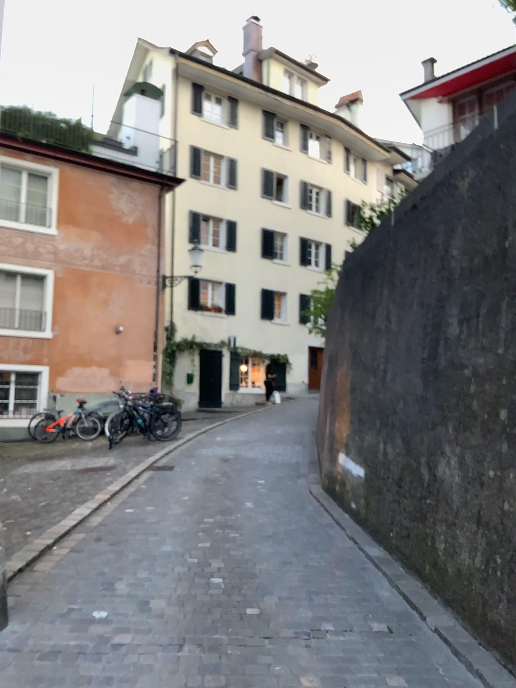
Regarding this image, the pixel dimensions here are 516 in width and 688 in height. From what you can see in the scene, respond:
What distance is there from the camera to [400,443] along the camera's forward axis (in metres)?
4.44

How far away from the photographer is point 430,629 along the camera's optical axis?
10.4 ft

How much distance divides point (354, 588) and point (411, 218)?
2.89m

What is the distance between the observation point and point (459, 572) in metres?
3.25

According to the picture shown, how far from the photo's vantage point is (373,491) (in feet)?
16.0

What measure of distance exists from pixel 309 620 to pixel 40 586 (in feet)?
5.47

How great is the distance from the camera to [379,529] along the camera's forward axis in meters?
4.62

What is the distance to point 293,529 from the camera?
4953 mm

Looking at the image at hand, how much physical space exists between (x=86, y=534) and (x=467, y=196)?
385 centimetres

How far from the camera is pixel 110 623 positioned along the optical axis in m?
3.08

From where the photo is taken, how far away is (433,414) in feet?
12.9

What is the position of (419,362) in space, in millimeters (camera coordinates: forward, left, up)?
(4246, -1192, -193)

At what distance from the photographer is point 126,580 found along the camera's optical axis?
3.70m

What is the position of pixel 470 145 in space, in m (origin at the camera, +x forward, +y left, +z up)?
(3.77, -1.39, 1.25)

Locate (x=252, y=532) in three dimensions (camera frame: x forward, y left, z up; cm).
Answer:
(484, 4, -164)

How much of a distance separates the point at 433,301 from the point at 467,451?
1.19 m
